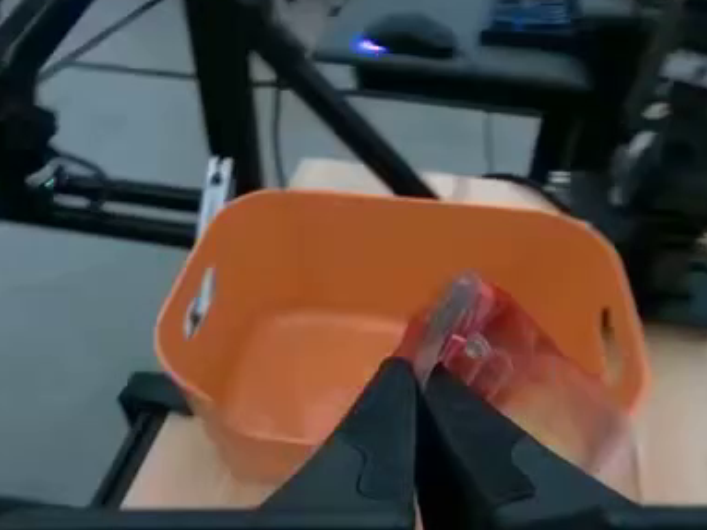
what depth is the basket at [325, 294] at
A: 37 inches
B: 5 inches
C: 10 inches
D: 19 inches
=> D
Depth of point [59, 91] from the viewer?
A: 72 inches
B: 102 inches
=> B
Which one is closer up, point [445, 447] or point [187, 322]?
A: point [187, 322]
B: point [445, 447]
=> B
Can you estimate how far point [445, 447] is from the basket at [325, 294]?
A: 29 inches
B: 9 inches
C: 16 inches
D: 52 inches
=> C
